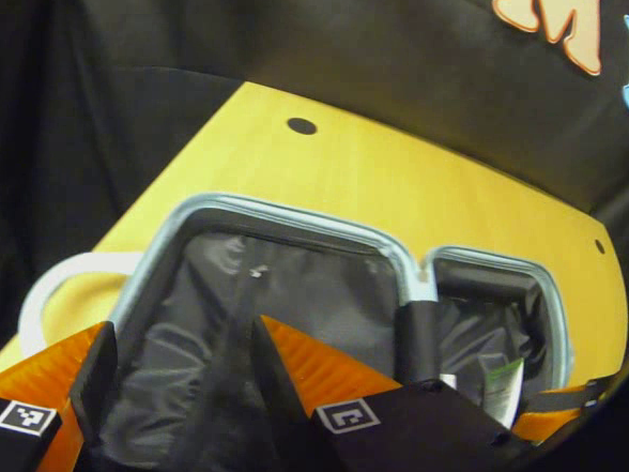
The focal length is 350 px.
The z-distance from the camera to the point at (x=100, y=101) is 60.0 cm.
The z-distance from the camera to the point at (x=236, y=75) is 63.0 cm.
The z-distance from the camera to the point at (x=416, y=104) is 63.0 cm.
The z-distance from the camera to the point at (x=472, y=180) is 63.8 cm.
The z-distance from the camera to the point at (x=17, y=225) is 52.7 cm.
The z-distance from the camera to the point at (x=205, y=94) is 66.1 cm.
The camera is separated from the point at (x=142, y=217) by 33.3 cm.
